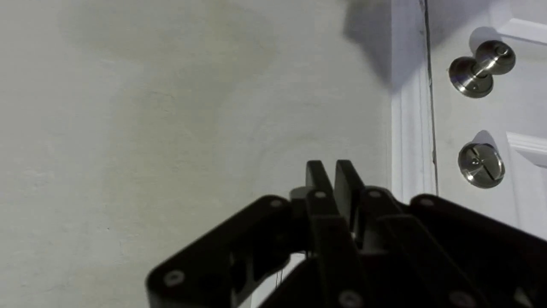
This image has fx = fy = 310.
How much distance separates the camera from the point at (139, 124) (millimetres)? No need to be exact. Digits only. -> 379
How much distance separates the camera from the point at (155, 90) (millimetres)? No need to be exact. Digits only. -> 397
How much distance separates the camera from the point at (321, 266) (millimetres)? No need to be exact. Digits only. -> 80
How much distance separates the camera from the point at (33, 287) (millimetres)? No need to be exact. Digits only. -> 308
